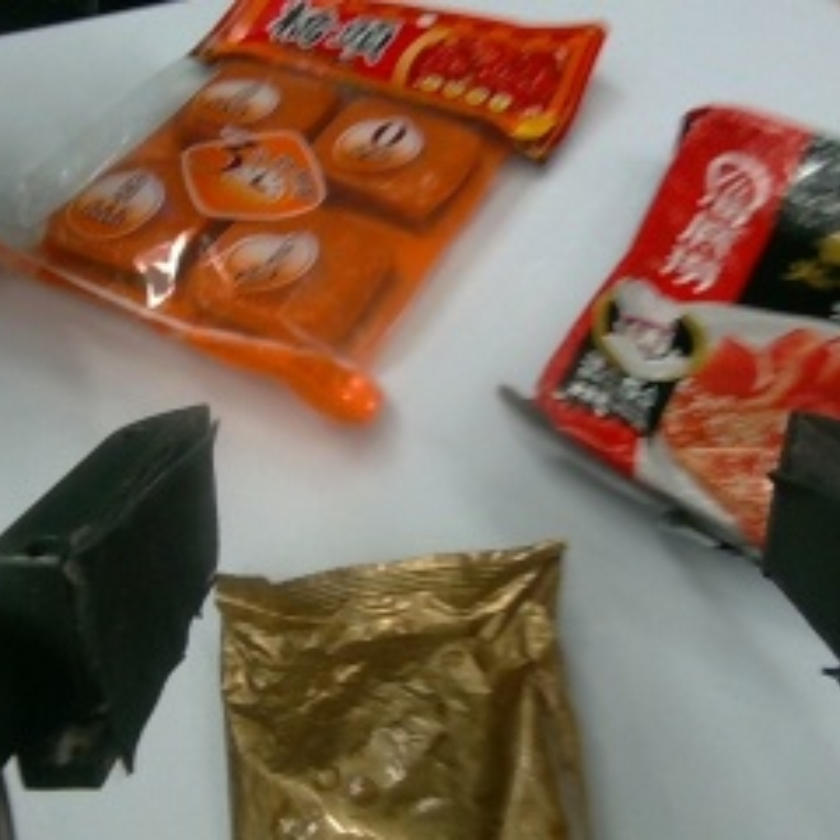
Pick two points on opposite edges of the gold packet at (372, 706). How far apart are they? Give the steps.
Physical size ≈ 8.0 cm
Opposite edges: (228, 719), (566, 689)
Apparent size = sqrt((566 - 228)^2 + (719 - 689)^2) = 339 px
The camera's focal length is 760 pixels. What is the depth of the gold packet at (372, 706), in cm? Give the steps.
Distance from the camera = focal length * physical size / apparent size = 760 * 8.0 / 339 = 17.9 cm
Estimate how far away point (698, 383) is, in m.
0.232
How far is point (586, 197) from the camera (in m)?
0.324
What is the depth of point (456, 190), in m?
0.304
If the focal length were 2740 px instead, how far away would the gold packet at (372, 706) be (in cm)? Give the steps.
Distance from the camera = focal length * physical size / apparent size = 2740 * 8.0 / 339 = 64.7 cm
